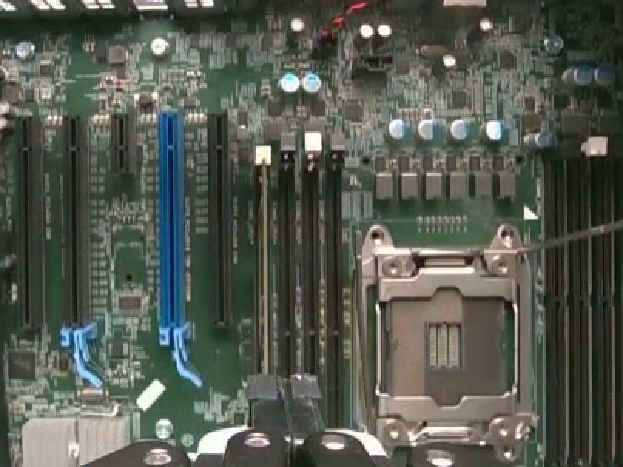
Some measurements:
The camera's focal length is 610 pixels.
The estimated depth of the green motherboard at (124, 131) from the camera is 24.6cm.
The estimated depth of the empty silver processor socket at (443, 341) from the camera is 27.2cm.
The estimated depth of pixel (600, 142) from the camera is 25.7cm.
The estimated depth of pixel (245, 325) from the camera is 26.6cm.
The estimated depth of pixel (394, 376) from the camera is 27.0cm.
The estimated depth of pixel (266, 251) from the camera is 26.1cm.
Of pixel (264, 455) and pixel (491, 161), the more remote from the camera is pixel (491, 161).
